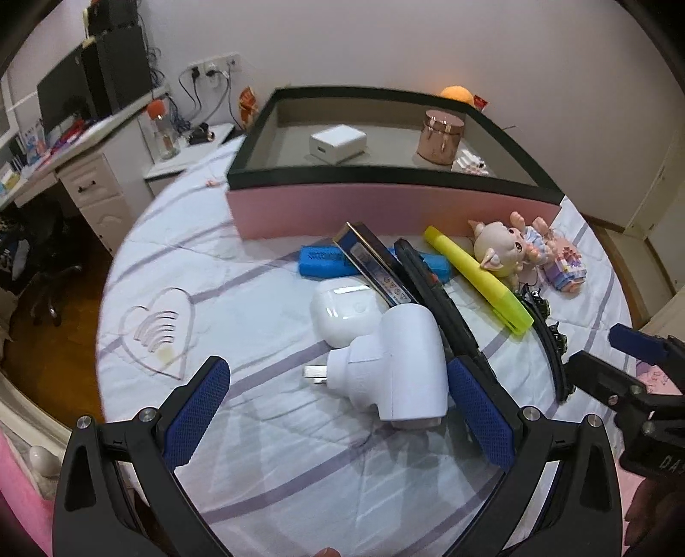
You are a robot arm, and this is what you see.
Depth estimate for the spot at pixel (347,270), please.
~16.6 centimeters.
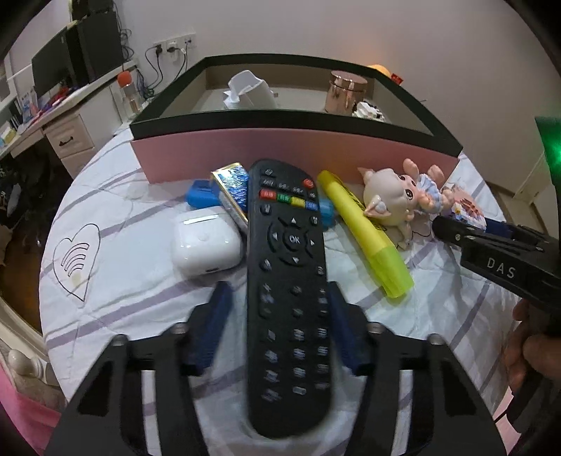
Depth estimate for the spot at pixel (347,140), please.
~13.7 centimeters.
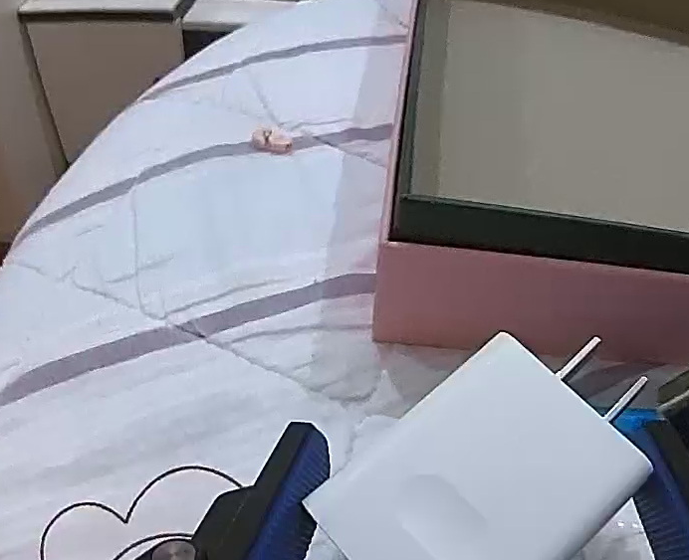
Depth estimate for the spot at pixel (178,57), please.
~89.2 centimeters.
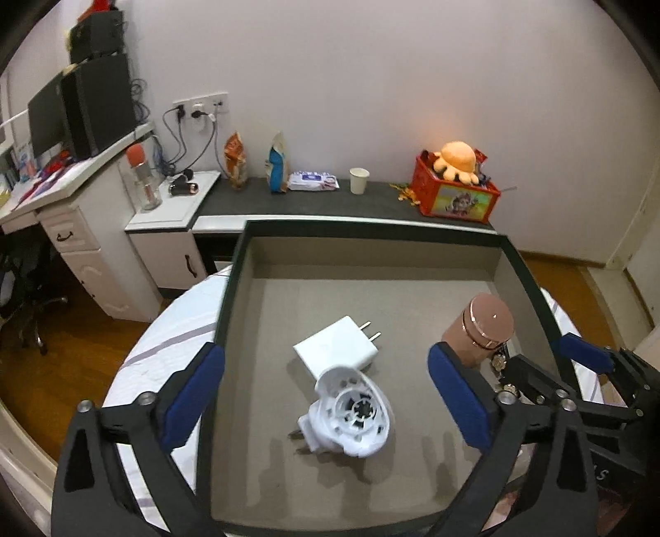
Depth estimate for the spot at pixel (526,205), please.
~108.0 centimeters.
